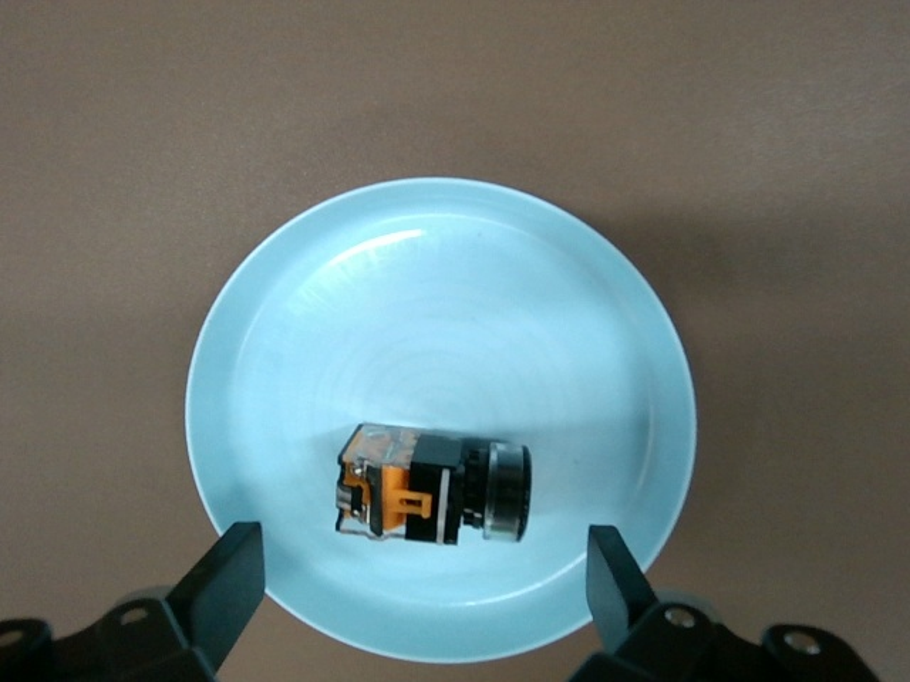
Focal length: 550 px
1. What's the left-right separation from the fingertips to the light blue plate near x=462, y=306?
right 12 mm
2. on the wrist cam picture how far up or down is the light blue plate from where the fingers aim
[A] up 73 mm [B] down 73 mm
A
